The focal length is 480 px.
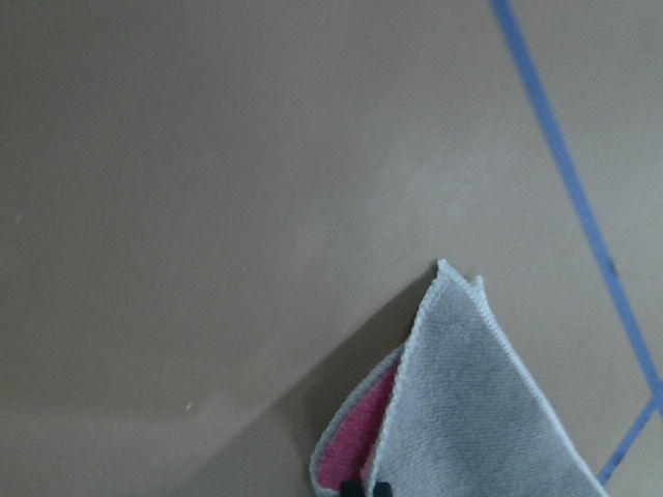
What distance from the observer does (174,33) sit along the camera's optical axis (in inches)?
5.82

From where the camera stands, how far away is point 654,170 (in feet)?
0.876

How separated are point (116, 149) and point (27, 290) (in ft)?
0.156

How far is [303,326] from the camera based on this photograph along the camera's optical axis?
177mm

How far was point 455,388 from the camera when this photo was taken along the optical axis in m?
0.207

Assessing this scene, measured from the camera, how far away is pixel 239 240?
163mm

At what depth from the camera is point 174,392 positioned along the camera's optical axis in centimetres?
15.8

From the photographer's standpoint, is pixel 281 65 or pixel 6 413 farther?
pixel 281 65

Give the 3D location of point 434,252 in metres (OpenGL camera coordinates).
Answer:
(0.043, -0.001, -0.201)

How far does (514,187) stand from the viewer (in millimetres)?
219

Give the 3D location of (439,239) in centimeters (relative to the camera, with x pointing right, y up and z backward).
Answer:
(4.6, 0.5, -20.2)

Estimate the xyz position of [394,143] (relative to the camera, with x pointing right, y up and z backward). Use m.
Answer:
(0.024, 0.042, -0.188)

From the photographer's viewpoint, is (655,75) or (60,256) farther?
(655,75)

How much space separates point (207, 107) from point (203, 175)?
0.86 inches

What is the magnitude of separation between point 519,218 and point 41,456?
8.07 inches

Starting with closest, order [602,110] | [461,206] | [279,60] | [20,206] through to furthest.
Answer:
[20,206] < [279,60] < [461,206] < [602,110]

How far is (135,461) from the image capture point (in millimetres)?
154

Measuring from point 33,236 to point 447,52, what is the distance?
163 mm

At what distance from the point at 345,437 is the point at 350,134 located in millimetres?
115

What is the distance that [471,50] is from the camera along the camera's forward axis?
20.1 centimetres

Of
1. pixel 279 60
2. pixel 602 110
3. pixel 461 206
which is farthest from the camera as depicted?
pixel 602 110

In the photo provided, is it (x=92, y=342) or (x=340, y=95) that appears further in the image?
(x=340, y=95)

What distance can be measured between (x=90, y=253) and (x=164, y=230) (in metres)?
0.022
